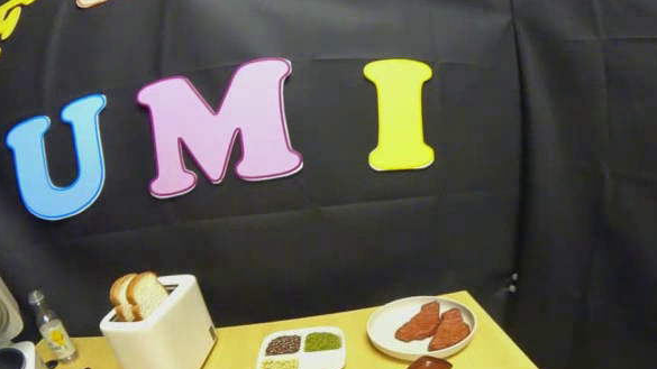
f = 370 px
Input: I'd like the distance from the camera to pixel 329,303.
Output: Measured from the camera, pixel 329,303 is 82.8 cm away.
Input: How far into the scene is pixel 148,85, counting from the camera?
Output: Along the camera's viewing axis, pixel 148,85 is 73.0 cm out.
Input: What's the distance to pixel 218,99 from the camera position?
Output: The range from the camera to pixel 218,99 is 76.0 cm.
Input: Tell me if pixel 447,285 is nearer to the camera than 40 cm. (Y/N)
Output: N
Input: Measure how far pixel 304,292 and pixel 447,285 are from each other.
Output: Pixel 304,292 and pixel 447,285 are 38.2 cm apart.
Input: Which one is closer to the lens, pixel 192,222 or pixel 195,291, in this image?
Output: Comparing pixel 192,222 and pixel 195,291, the smaller distance from the camera belongs to pixel 195,291.
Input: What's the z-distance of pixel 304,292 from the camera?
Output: The image puts pixel 304,292 at a depth of 81.6 cm.
